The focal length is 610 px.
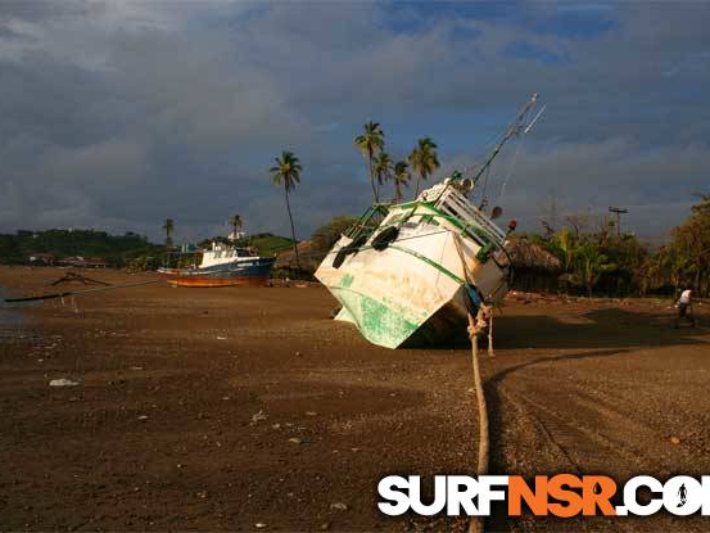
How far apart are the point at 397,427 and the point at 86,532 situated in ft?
11.7

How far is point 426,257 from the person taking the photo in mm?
12252

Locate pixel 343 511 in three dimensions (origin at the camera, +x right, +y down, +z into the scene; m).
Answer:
(-0.09, 1.86, 4.62)

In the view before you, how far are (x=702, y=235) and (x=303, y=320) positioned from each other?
30.5m

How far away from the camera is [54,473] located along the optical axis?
5208 mm

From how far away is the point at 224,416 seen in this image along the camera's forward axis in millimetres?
7148

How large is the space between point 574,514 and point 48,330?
1307 cm

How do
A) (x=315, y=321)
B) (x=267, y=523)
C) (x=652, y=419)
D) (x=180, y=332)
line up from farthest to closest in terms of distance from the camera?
(x=315, y=321) → (x=180, y=332) → (x=652, y=419) → (x=267, y=523)

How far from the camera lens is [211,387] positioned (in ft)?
28.5

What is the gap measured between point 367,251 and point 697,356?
7979 millimetres

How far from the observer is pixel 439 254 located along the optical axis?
1217 centimetres

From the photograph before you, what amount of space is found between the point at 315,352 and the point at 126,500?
7675 millimetres

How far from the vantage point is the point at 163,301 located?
25.7 meters

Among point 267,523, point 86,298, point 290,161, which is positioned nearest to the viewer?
point 267,523

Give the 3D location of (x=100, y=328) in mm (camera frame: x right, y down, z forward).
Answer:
(-6288, 1525, 15139)

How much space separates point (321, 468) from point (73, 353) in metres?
7.40

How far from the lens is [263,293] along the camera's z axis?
103 ft

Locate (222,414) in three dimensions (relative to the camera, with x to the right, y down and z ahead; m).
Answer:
(-1.57, 1.76, 7.27)

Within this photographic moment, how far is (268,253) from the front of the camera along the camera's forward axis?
63.2 meters

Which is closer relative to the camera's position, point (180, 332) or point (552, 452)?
point (552, 452)

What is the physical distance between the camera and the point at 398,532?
4.33 meters

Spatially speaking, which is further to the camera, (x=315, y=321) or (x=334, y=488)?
(x=315, y=321)

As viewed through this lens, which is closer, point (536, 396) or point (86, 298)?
point (536, 396)
